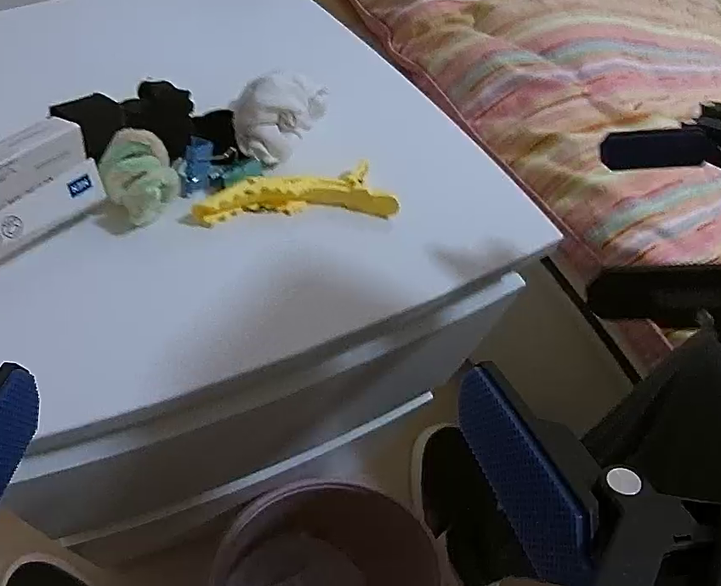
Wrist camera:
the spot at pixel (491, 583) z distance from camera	21.8in
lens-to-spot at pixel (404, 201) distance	11.6in
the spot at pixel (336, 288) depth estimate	9.7in
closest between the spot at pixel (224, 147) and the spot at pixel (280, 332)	The spot at pixel (280, 332)
